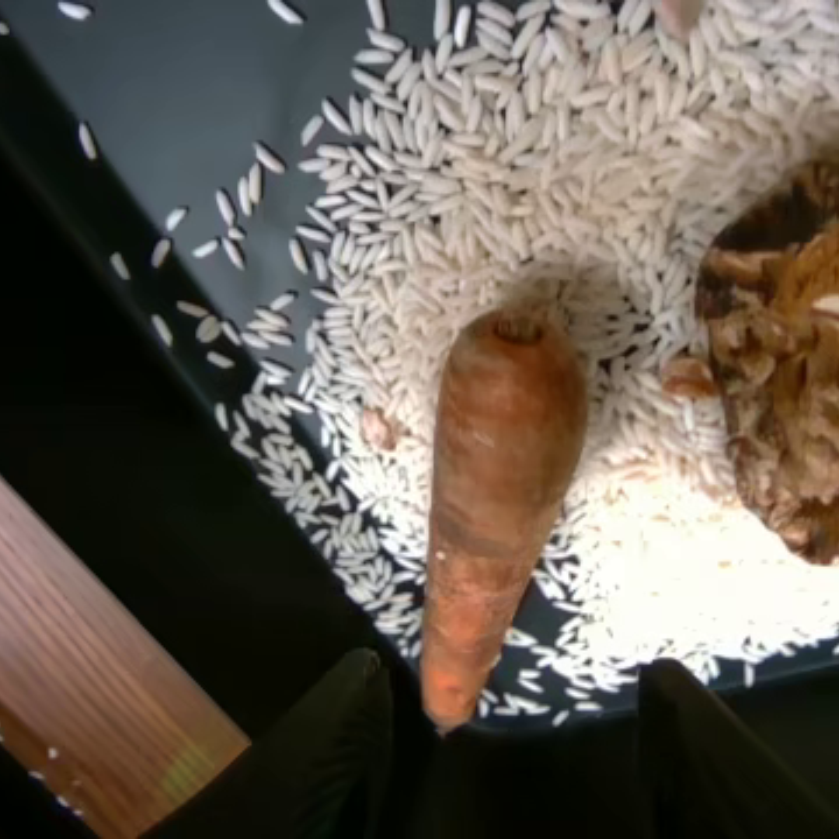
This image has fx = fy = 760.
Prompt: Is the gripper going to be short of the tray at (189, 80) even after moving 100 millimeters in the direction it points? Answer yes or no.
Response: No.

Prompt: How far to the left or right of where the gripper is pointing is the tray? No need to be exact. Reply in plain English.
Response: Maybe 58 millimeters left.

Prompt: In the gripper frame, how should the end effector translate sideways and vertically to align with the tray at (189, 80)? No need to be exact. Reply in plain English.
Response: You'd move 58 millimeters left and 68 millimeters up.

